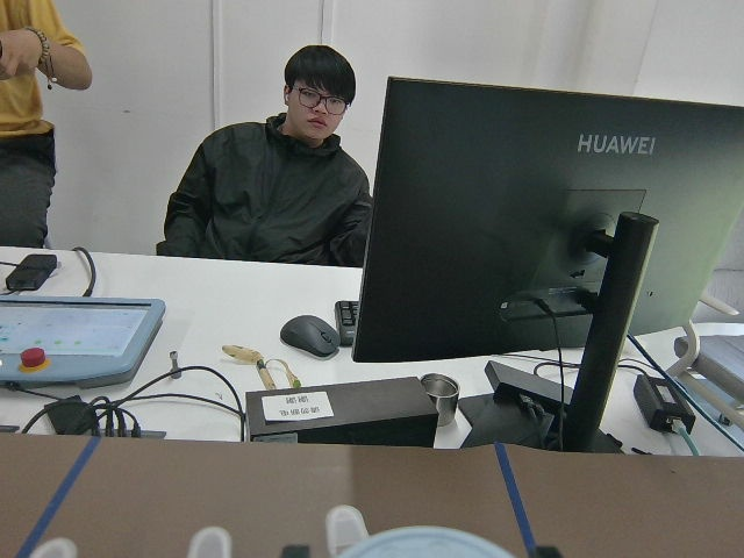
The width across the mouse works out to 6.0 cm.
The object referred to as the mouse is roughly 9.8 cm long.
